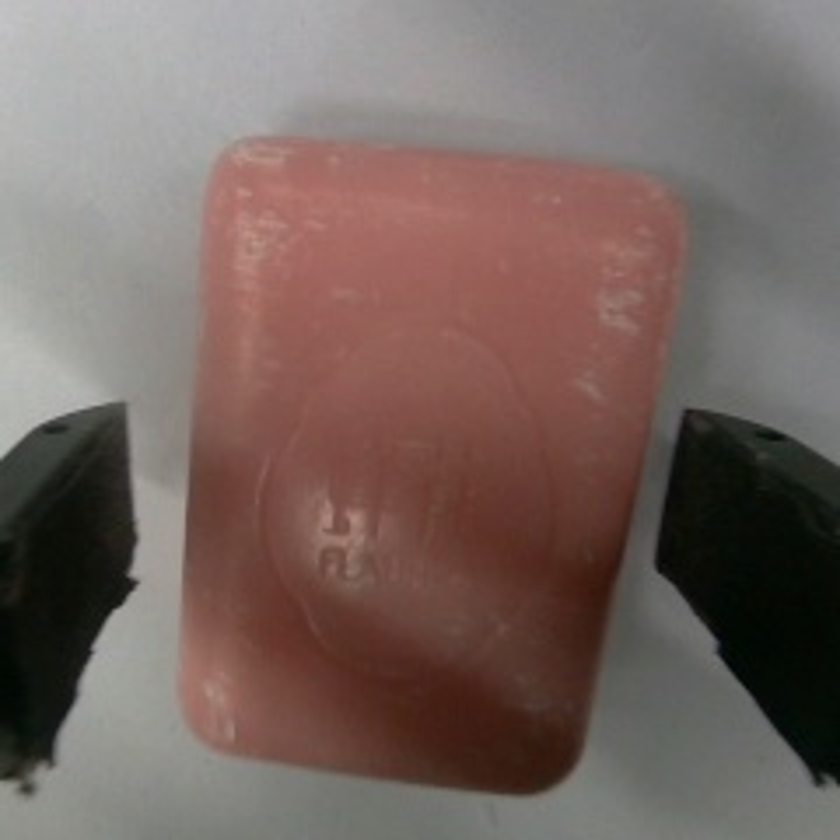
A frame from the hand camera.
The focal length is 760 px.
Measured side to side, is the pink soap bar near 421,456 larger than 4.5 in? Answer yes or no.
No.

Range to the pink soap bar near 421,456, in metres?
It's roughly 0.085 m from the lens.

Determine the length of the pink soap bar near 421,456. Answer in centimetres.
It comes to about 7.5 cm.

